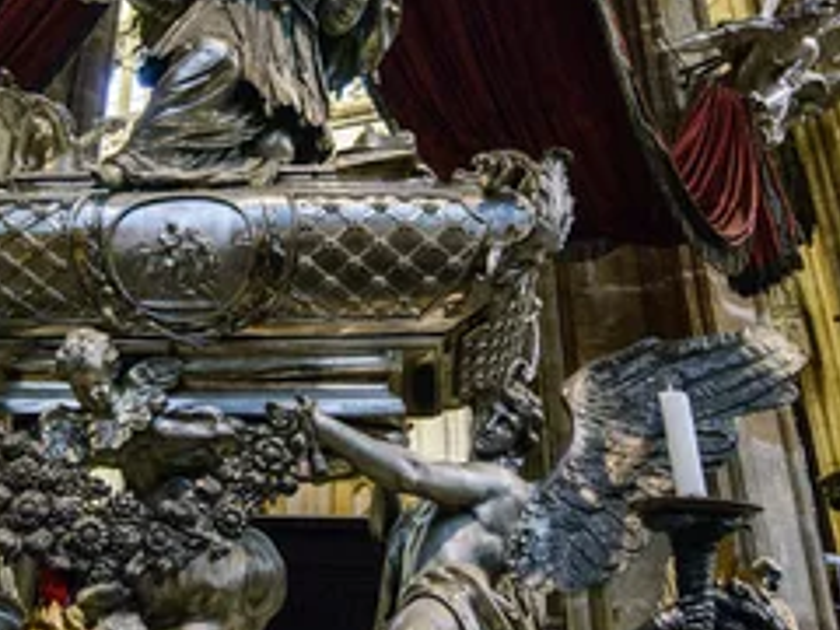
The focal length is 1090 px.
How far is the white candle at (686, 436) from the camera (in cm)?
180.4
